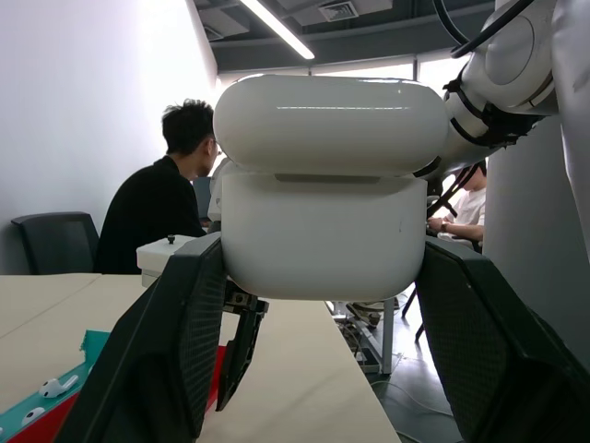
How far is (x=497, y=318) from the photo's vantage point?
0.06 meters

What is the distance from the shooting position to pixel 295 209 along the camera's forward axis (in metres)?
0.09

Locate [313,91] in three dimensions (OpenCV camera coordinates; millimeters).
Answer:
(4, -27, 74)

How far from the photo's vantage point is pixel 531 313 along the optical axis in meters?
0.06

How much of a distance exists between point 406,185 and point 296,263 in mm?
32

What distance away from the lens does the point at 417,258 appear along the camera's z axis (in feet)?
0.29

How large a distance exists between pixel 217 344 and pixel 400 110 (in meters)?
0.07

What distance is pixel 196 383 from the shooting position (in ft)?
0.23

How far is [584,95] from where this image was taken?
0.20 meters

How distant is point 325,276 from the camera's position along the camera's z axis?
0.09 meters

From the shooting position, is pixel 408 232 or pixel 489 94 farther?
pixel 489 94

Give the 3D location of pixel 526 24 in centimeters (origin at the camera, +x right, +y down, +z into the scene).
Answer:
(15.3, -13.2, 23.5)

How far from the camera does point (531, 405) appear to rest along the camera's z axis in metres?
0.06

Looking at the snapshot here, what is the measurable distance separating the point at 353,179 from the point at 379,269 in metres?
0.02

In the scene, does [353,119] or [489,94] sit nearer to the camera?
[353,119]

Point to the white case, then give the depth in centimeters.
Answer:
(327, 187), 8.6 centimeters

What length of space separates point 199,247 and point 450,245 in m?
0.06

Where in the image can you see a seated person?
(157, 221)
